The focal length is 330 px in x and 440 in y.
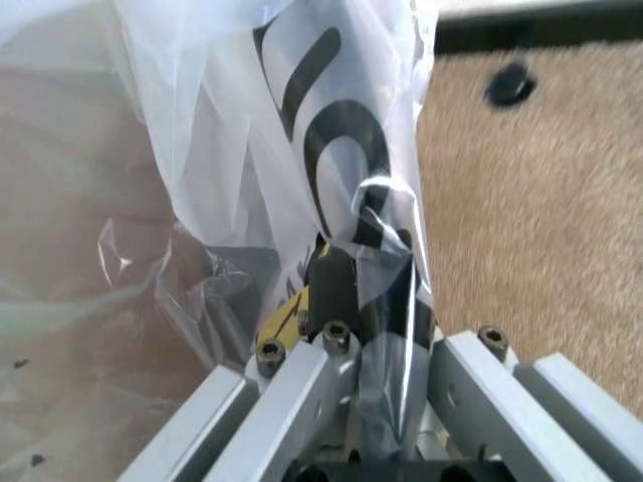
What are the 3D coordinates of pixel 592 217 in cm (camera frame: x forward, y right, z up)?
(35.3, 30.3, 2.2)

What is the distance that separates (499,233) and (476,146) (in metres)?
0.092

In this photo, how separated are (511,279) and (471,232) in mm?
59

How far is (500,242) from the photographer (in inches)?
14.80

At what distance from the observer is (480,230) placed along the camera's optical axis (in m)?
0.387

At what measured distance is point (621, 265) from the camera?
33.4 centimetres

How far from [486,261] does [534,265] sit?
1.93 inches

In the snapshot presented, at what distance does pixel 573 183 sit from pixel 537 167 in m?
0.039

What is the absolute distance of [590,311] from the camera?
33.2 cm

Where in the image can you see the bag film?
[250,130]

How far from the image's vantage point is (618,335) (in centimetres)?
31.9

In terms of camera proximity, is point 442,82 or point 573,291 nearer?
point 573,291

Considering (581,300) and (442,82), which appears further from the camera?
(442,82)

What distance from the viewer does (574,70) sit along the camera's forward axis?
1.307ft

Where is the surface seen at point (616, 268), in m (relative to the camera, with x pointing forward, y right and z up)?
(0.334, 0.312, -0.020)

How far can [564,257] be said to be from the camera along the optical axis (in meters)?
0.352

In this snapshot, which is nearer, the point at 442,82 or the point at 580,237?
the point at 580,237

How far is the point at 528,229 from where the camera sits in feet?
1.213
